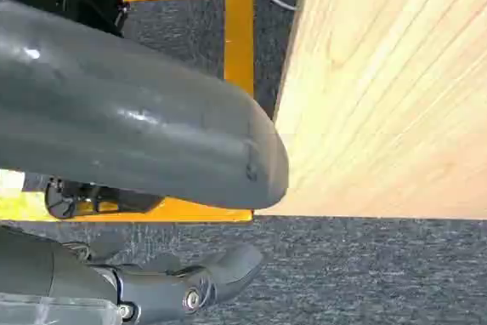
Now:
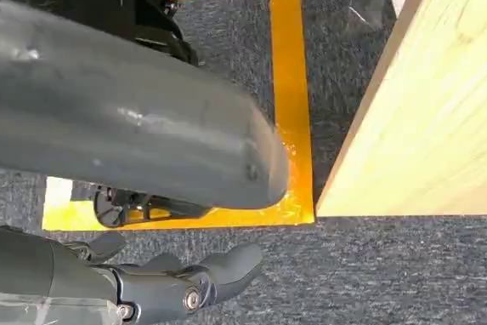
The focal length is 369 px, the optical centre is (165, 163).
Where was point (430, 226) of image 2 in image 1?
[351, 227]
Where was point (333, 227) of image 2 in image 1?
[268, 225]
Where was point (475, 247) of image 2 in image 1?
[387, 246]
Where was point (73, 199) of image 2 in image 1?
[25, 190]
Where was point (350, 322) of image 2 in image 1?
[277, 311]
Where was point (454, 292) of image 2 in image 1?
[366, 285]
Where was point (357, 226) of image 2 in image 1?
[289, 225]
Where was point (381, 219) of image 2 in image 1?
[310, 219]
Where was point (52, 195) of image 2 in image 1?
[3, 185]
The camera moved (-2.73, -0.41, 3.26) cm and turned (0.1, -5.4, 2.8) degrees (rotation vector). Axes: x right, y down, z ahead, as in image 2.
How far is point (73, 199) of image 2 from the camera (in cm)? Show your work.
Same point in image 1: (25, 190)
Lens distortion: small
Corrected for the turn = (25, 190) rotated by (-0.1, 5.4, -2.8) degrees = (65, 196)
Parallax in x = 65 - 73 = -8 px, too small to triangulate
Depth by eye ≈ 76.0 cm
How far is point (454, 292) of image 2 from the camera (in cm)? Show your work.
Same point in image 1: (366, 285)
Lens distortion: small
Corrected for the turn = (366, 285) rotated by (-0.1, 5.4, -2.8) degrees = (420, 282)
Parallax in x = 420 - 454 = -34 px
Pixels from centre = 420 - 165 = 255 px
Depth = (focal length · move right - pixels from centre · move ahead) / parallax = (369 · (-2.73) - 255 · 3.26) / (-34) = (-1007.37 - 831.3) / (-34) = -1838.67 / (-34) = 54.1 cm
